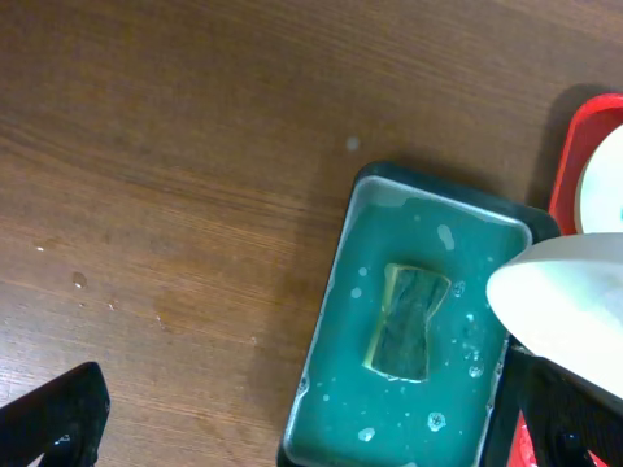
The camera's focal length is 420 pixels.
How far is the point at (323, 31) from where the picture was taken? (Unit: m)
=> 0.395
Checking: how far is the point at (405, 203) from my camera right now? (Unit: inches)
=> 15.0
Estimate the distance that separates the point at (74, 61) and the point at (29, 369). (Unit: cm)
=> 26.6
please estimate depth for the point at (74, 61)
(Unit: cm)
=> 37.1
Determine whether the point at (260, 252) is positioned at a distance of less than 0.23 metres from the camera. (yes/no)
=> no
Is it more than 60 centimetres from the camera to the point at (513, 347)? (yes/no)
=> no
